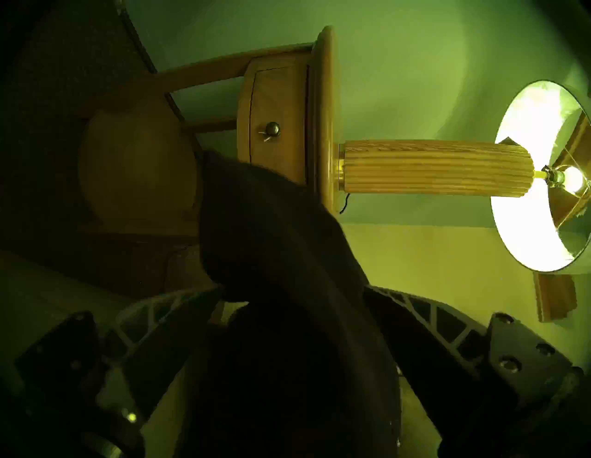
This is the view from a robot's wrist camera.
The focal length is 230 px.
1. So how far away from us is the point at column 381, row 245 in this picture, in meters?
In this image, the depth of the point at column 381, row 245 is roughly 1.269 meters.
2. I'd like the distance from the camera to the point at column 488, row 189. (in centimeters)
Looking through the camera, the point at column 488, row 189 is about 41.6 centimeters away.
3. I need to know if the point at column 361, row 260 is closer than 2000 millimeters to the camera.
Yes.
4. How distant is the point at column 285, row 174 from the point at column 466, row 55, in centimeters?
The point at column 466, row 55 and the point at column 285, row 174 are 68.9 centimeters apart.
